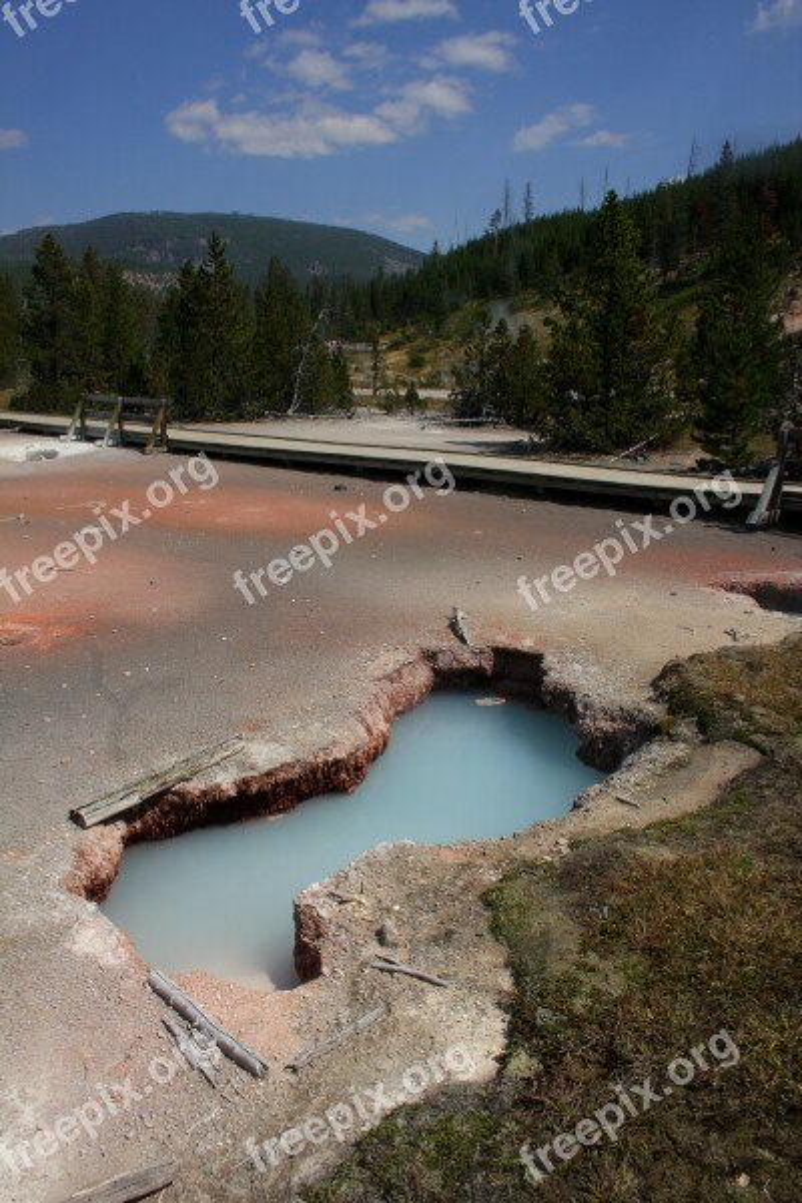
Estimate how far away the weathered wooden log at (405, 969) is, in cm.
441.8
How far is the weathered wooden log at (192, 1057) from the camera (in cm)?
399.4
